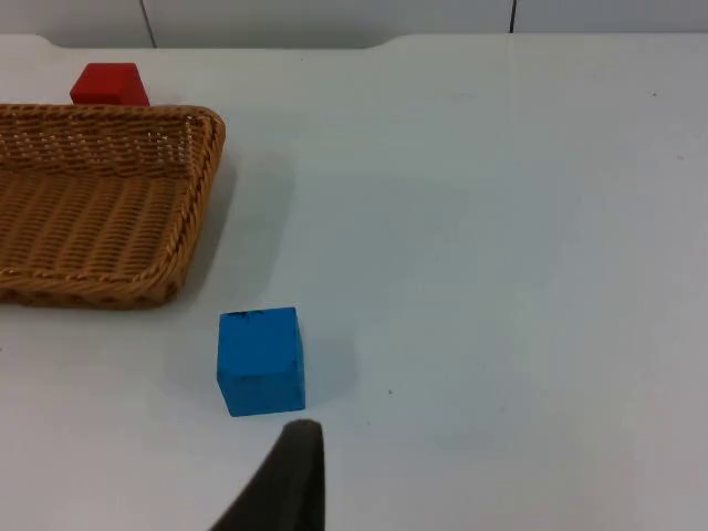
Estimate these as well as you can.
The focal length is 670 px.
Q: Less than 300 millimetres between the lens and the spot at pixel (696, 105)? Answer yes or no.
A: No
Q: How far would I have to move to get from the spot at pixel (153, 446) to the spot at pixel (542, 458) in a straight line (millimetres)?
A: 239 millimetres
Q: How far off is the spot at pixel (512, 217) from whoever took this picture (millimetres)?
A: 540 millimetres
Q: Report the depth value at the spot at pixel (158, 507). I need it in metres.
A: 0.399 metres
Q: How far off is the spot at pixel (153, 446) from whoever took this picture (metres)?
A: 0.426 metres
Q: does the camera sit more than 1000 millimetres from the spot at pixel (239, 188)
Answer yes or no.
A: No
